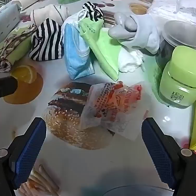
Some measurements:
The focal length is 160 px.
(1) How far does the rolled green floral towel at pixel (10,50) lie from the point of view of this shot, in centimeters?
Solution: 21.2 cm
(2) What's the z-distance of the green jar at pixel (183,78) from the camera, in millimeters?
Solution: 149 mm
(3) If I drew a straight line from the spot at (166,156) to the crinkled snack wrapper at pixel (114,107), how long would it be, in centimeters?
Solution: 9.8 cm
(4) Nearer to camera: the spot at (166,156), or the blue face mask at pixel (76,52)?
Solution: the spot at (166,156)
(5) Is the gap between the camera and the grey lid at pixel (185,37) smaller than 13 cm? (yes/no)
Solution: no
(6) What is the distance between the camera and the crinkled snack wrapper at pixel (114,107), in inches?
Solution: 6.7 in
